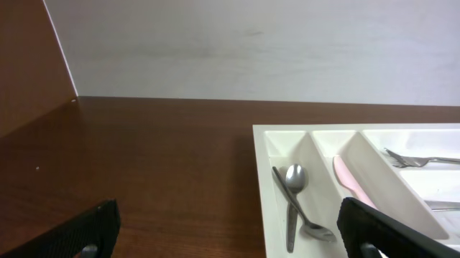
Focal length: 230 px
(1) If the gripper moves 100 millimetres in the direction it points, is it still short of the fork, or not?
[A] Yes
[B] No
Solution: [A] Yes
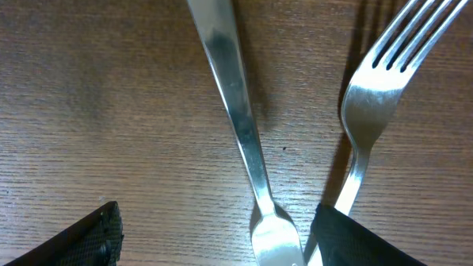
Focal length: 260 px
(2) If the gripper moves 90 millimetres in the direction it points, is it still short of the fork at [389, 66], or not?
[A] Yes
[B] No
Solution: [B] No
